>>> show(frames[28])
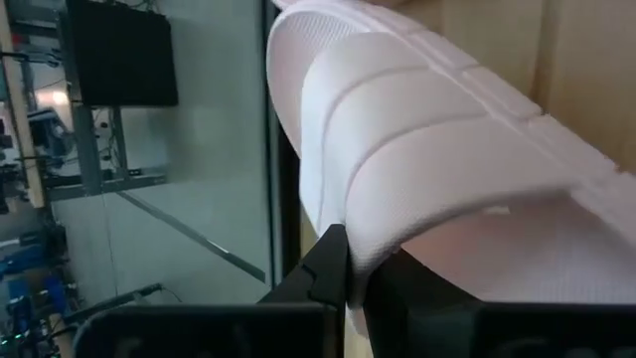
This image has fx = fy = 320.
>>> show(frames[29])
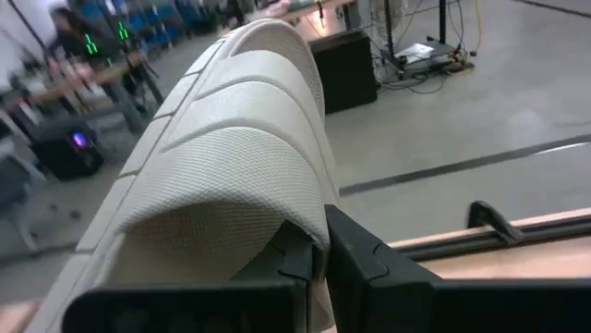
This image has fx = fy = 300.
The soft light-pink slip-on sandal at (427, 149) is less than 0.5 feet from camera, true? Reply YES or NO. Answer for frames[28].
YES.

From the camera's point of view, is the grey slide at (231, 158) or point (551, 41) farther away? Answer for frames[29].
Point (551, 41).

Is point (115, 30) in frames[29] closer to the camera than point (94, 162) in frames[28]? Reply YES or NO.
NO.

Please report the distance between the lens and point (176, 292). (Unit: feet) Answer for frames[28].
9.9 feet.

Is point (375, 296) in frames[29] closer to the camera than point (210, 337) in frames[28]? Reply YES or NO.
NO.

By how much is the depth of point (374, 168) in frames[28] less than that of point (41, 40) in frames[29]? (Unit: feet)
10.8 feet.

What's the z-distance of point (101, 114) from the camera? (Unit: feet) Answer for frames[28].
7.7 feet.

